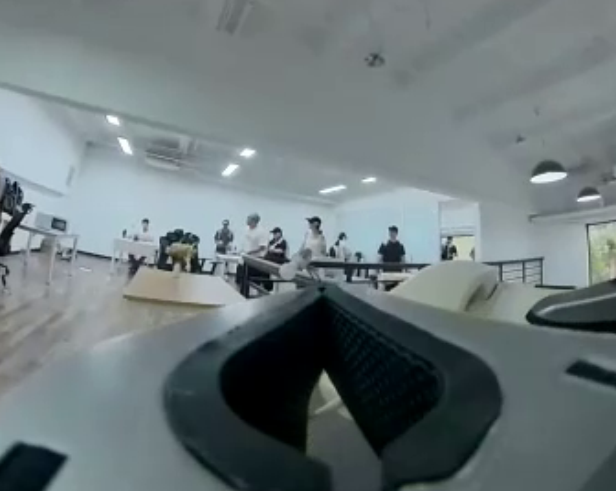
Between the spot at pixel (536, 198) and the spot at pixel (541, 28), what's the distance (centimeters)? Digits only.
527.5
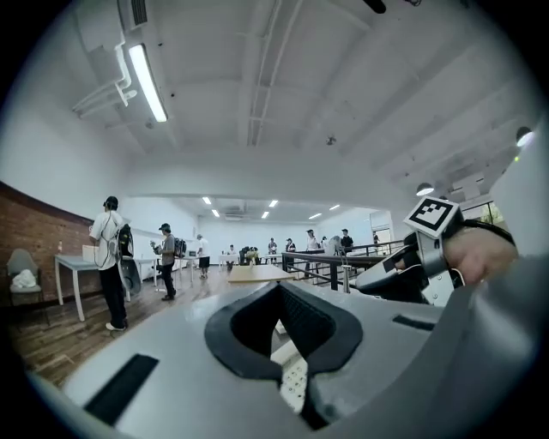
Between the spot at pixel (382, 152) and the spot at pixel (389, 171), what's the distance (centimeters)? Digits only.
141.2
